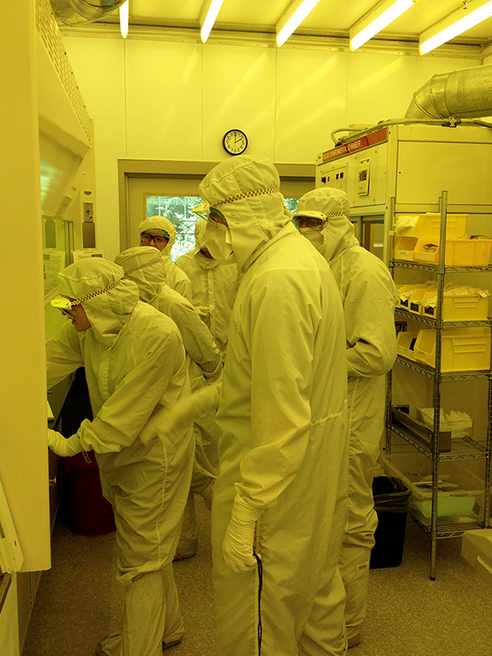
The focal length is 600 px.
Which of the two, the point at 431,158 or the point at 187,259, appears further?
the point at 187,259

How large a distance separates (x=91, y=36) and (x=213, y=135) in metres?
1.22

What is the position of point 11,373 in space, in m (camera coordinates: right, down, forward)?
(-0.48, 0.09, 1.23)

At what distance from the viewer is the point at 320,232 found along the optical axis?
2.71 m

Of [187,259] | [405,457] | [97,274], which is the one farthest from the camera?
[187,259]

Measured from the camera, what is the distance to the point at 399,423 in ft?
11.3

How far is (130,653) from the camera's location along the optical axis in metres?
2.05

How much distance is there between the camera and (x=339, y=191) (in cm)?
280

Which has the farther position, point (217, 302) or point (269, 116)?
point (269, 116)

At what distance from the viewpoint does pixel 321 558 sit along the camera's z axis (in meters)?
1.70

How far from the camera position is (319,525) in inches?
66.2

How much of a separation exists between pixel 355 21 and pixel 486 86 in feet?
5.88

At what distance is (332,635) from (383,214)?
2256 mm

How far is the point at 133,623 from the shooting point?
2040mm

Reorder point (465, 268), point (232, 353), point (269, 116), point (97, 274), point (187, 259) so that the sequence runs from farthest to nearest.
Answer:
point (269, 116) → point (187, 259) → point (465, 268) → point (97, 274) → point (232, 353)

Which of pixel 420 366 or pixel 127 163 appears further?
pixel 127 163

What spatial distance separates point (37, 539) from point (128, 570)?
2.82ft

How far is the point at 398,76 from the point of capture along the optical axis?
521 centimetres

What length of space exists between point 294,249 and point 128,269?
133 cm

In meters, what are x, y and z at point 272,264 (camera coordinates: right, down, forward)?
(0.07, -0.17, 1.57)

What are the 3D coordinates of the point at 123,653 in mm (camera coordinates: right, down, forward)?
(-426, 1130, 2073)

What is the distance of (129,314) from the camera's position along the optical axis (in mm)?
2085

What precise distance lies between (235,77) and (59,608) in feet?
13.6
